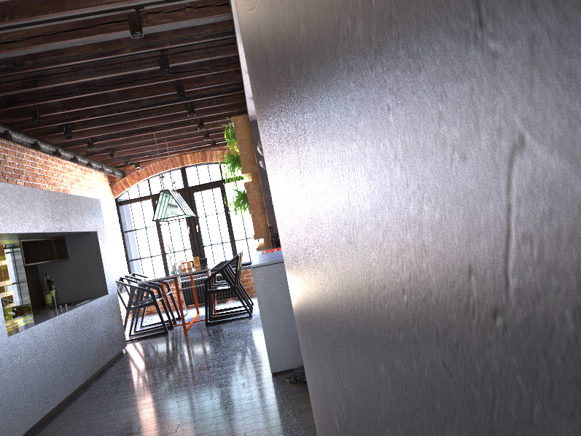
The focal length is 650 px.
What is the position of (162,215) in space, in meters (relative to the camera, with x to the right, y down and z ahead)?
(-1.69, -0.03, 8.60)

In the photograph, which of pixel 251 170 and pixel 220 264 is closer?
pixel 251 170

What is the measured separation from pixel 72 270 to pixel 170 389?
2.76m

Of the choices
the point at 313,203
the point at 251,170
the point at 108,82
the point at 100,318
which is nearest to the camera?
the point at 313,203

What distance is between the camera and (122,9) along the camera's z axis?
4.32 metres

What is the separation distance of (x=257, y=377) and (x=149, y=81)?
2.87 metres

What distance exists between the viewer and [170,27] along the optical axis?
490cm

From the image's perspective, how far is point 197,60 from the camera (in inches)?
216

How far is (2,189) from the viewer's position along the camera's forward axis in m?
4.86

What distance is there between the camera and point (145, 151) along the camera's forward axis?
33.0 feet

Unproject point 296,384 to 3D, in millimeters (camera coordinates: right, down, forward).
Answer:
(41, 1149, 4484)

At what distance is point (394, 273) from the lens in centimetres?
26

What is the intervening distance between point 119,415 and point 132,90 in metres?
3.28

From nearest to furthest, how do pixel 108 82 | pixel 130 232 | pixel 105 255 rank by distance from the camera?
pixel 108 82
pixel 105 255
pixel 130 232

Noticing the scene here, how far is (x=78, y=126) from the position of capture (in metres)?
7.47

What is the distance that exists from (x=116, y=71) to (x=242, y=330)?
332 centimetres

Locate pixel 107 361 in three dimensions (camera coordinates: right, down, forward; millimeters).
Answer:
(-1886, 1485, 6754)

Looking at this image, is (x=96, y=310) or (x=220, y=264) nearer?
(x=96, y=310)

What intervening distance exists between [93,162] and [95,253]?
2.61 meters

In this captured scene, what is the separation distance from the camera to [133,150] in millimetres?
10051

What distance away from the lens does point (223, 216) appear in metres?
48.3

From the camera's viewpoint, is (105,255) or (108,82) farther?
(105,255)

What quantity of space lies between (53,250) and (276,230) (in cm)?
254
